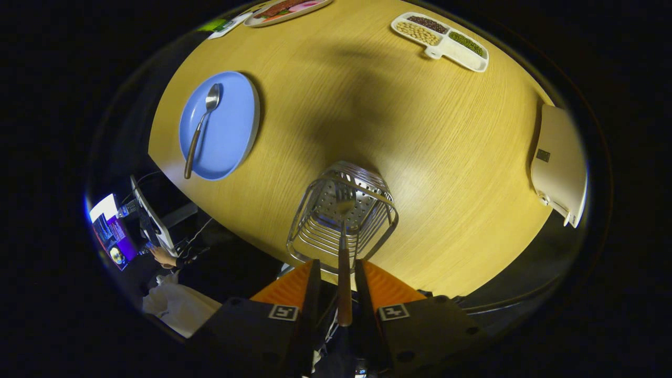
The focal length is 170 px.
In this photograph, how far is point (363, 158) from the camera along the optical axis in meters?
0.203

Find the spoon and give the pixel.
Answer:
(212, 98)

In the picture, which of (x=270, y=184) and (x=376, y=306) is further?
(x=270, y=184)

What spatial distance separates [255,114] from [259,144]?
0.053 meters

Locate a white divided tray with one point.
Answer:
[441,41]

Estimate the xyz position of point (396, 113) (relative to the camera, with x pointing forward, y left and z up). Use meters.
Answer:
(0.175, -0.067, 0.112)

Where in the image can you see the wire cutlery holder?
(343, 214)

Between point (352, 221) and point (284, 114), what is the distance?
191mm

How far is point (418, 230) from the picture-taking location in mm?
230

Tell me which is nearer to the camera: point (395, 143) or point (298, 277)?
point (298, 277)

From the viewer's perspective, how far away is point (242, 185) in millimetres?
248

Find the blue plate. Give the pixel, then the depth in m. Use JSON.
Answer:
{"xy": [231, 131], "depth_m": 0.206}

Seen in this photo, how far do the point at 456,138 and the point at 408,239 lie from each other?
0.587 ft

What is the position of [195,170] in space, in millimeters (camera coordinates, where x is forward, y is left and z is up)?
(227, 262, 52)

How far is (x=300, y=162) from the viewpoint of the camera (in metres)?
0.218

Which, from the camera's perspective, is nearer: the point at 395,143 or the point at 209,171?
the point at 395,143

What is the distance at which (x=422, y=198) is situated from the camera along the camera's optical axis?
0.211m

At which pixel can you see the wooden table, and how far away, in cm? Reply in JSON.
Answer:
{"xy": [420, 146], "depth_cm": 18.6}

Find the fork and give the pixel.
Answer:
(344, 251)

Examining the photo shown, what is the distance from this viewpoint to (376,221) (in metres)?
0.229

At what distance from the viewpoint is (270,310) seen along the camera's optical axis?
5.9cm

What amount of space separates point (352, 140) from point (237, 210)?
0.242m

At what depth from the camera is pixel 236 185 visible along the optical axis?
0.820 ft
